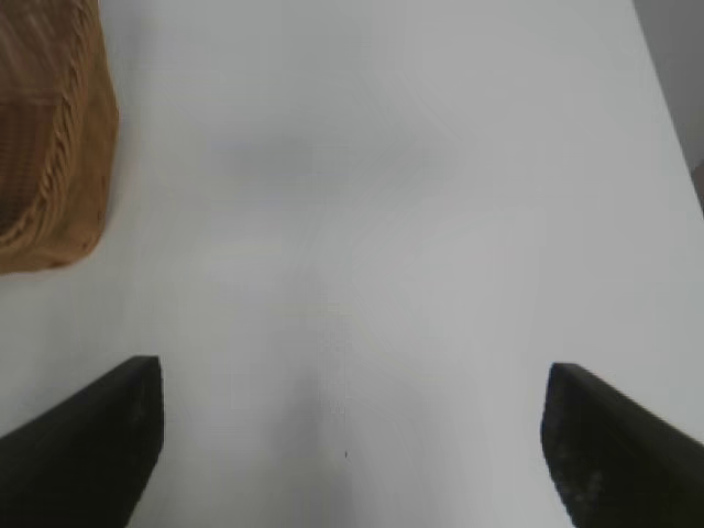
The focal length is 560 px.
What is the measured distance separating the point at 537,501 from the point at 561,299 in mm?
119

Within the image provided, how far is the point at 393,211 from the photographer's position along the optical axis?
0.369 metres

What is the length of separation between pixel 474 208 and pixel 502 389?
0.387 feet

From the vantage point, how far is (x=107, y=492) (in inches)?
3.77

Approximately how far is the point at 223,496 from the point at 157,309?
0.374 ft

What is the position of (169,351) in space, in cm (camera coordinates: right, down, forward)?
(-11.0, 5.9, 33.1)

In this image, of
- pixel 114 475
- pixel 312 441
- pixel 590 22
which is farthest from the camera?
pixel 590 22

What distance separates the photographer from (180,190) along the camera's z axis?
1.201ft

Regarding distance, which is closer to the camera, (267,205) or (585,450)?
(585,450)

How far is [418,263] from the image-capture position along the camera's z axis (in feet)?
1.170

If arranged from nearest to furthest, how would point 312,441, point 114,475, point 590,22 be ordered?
point 114,475
point 312,441
point 590,22

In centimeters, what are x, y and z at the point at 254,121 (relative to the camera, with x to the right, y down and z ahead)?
(-7.0, -8.8, 38.2)

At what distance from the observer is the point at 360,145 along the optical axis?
1.242 ft

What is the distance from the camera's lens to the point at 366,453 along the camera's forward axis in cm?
31.4

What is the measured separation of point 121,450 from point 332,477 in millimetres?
230

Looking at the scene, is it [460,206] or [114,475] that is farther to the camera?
[460,206]

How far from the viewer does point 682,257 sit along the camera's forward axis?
14.44 inches

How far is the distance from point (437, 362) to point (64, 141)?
0.773 feet

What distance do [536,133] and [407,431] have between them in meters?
0.223

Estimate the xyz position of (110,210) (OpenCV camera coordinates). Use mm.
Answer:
(-159, -26, 363)

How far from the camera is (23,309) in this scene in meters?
0.341

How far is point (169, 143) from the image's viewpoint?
0.377 m

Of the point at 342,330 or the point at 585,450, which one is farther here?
the point at 342,330
